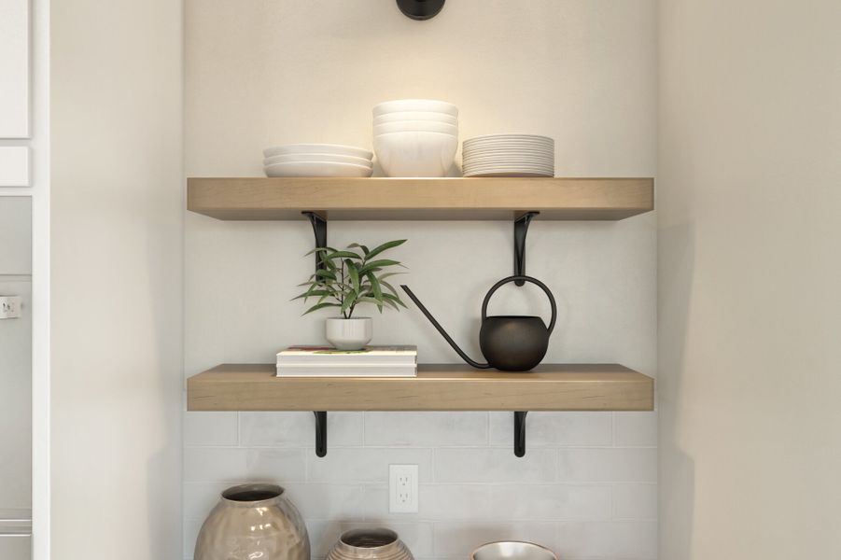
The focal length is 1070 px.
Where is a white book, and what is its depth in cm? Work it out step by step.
Pixel: (348, 356)
Endpoints: (277, 356), (415, 356)
Apparent size = 415 - 277 = 138 px
True size: about 30.4 cm
Distance from the camera = focal length * true size / apparent size = 1070 * 30.4 / 138 = 235.7 cm
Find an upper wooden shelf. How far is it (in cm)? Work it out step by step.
Pixel: (418, 200)
Endpoints: (190, 200), (653, 200)
Apparent size = 653 - 190 = 463 px
True size: about 100.9 cm
Distance from the camera = focal length * true size / apparent size = 1070 * 100.9 / 463 = 233.2 cm
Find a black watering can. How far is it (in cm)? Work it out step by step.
Pixel: (505, 332)
Endpoints: (400, 286), (548, 338)
Apparent size = sqrt((548 - 400)^2 + (338 - 286)^2) = 157 px
True size: about 35.1 cm
Distance from the camera = focal length * true size / apparent size = 1070 * 35.1 / 157 = 239.2 cm
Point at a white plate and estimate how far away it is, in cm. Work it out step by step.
Pixel: (316, 170)
Endpoints: (263, 169), (371, 170)
Apparent size = sqrt((371 - 263)^2 + (170 - 169)^2) = 108 px
True size: about 23.7 cm
Distance from the camera = focal length * true size / apparent size = 1070 * 23.7 / 108 = 234.8 cm
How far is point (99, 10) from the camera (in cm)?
216.7
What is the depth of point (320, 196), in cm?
233.0
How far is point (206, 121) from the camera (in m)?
2.624
